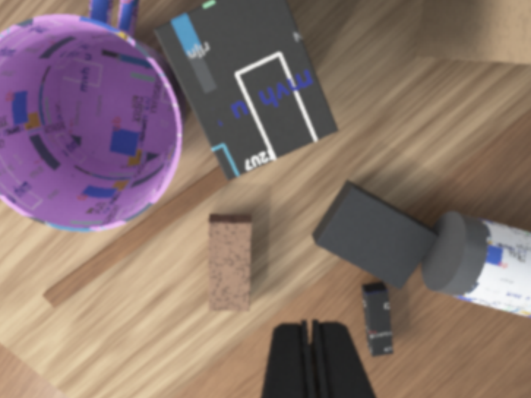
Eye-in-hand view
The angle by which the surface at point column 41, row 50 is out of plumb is 4°.
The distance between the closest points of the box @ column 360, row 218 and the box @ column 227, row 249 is 42 mm.
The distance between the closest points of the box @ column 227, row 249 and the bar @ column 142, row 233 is 11 mm.
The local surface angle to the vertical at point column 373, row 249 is 90°.
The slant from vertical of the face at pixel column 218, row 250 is 90°.
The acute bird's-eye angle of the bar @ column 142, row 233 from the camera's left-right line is 36°.
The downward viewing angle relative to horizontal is 73°.
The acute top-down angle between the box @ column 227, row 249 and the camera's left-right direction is 88°.
